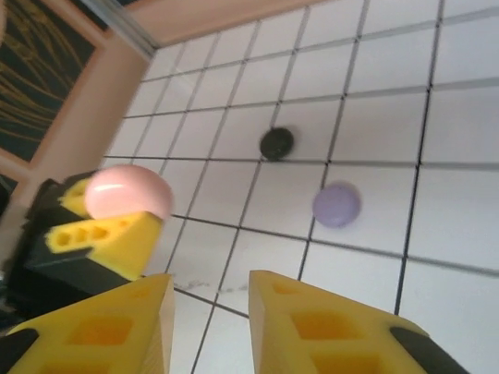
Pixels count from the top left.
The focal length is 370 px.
Query: Which is nearer to the camera, would you say: the lavender case @ x=336, y=205 or the black case @ x=277, y=143?
Result: the lavender case
Query: Check whether the width of the black case @ x=277, y=143 is under 30 millimetres. True or false?
Result: false
Query: How wide does the lavender case @ x=336, y=205 measure? No need to be exact. Say it as you would aloud.
Result: fifty-six millimetres
Query: Please compute the straight-line distance between the black case @ x=277, y=143 and the lavender case @ x=336, y=205. No need to be exact. Say it as you would aloud.
Result: one hundred twenty-eight millimetres
